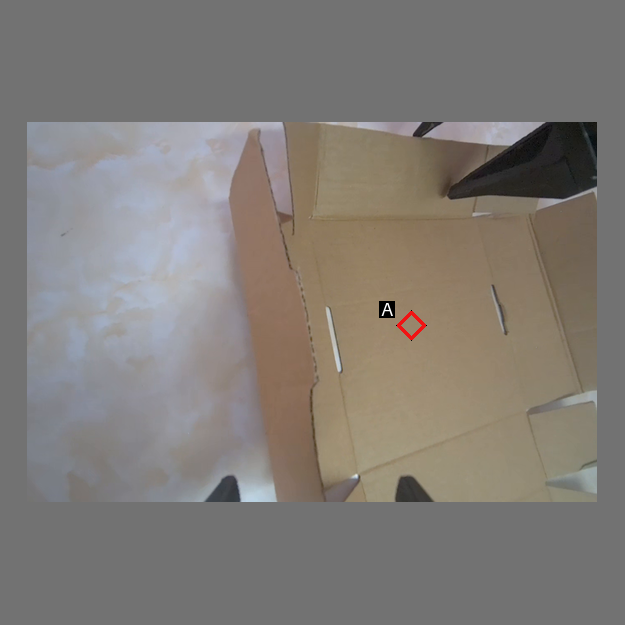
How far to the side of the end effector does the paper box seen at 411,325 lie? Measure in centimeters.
Right by 6.8 centimeters.
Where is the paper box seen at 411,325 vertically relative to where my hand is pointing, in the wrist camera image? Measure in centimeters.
Up by 0.5 centimeters.
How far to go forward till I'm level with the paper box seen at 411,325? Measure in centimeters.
11.4 centimeters.
